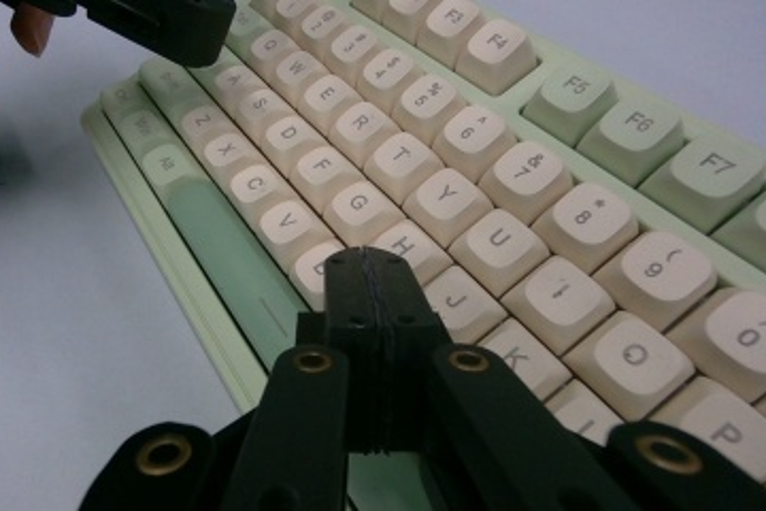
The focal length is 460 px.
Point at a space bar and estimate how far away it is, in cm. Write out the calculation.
Pixel: (254, 288)
Edge pixels: (212, 284), (262, 251)
Size in pixels = √((262 - 212)² + (284 - 251)²) = 60 px
Real size ≈ 1.7 cm
Depth = focal length · real size / size in pixels = 460 · 1.7 / 60 = 13.0 cm
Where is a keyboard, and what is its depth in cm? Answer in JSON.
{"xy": [392, 124], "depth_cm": 14.1}
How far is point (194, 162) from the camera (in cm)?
15.8
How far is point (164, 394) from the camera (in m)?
0.146
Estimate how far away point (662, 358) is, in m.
0.093
